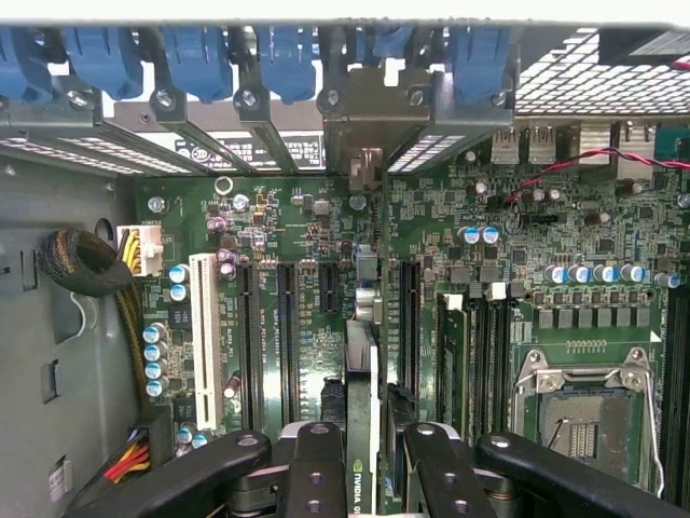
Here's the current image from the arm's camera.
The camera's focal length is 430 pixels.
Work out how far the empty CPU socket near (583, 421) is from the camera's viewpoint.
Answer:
8.9 in
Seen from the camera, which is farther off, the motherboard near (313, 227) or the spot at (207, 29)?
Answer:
the motherboard near (313, 227)
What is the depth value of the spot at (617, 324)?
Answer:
8.7 in
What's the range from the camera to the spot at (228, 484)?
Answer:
3.5 in
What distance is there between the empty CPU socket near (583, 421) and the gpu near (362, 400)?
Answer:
6.2 in
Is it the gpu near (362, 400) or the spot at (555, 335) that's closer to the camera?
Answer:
the gpu near (362, 400)
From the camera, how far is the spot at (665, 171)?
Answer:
8.5 in
